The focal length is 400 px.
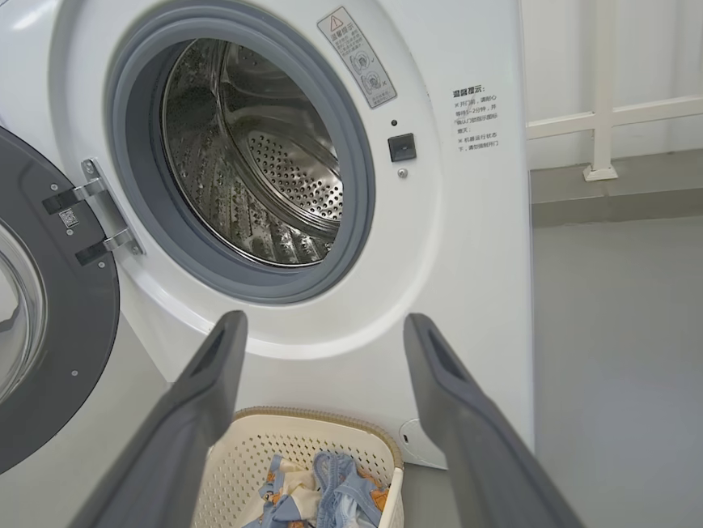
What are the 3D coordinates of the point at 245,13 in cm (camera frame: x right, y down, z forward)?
(-8.7, -20.6, 31.5)

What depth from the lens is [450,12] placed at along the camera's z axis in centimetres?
26.3

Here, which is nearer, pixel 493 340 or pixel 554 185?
pixel 493 340

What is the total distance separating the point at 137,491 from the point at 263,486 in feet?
1.967

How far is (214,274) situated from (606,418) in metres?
0.571

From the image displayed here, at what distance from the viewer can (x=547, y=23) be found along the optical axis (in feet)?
3.109

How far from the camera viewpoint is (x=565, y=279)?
0.881 metres

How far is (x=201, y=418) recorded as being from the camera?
7.0 centimetres

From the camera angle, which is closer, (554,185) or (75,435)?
(75,435)

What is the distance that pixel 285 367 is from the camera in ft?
1.727

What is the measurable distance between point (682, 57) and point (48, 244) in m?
1.272

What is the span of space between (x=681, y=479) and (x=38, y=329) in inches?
30.52

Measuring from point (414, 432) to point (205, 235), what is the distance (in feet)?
1.224

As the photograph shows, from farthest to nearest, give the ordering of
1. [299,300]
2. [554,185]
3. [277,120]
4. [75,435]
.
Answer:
[554,185]
[75,435]
[277,120]
[299,300]

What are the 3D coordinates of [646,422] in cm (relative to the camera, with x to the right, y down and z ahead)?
(39.4, 21.2, 56.4)

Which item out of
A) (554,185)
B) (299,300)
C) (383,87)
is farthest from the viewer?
(554,185)

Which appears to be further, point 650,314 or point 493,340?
point 650,314

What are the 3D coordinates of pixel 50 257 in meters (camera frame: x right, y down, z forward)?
(-0.349, -0.007, 0.426)

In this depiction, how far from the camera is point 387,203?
0.373 meters

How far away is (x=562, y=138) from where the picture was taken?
1076mm

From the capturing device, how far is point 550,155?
1.111 metres

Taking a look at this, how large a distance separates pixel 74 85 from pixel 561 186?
107.1 centimetres

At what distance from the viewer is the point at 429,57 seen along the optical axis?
280 mm
